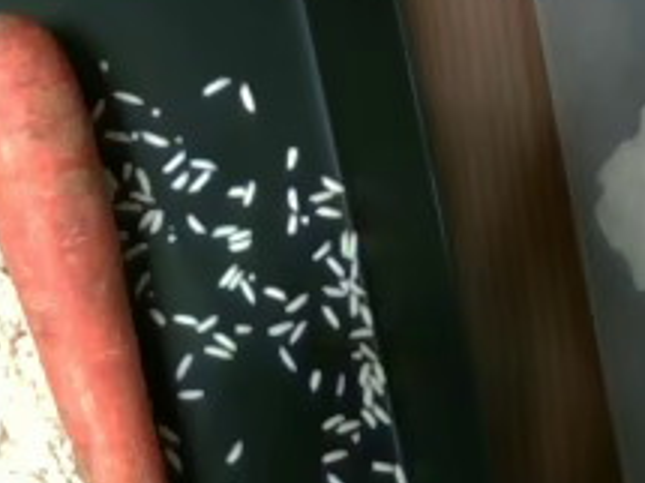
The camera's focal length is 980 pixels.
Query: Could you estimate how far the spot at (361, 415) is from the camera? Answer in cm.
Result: 25.9
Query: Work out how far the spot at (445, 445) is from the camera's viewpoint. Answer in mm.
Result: 247
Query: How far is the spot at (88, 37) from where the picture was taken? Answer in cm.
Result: 24.5
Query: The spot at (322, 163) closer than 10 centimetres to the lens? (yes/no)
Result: No.
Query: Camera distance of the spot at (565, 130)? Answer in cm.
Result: 27.7
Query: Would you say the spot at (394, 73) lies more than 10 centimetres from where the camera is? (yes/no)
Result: Yes.
